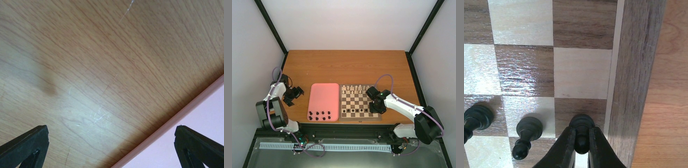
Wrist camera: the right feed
From the viewpoint of this photo, the surface at <683, 18> is 0.10 metres away.
The camera is separated from the surface at <634, 4> by 0.07 metres.
The board near <635, 63> is at a depth of 0.09 metres.
The dark pawn near <581, 123> appears at a camera distance of 0.09 metres.
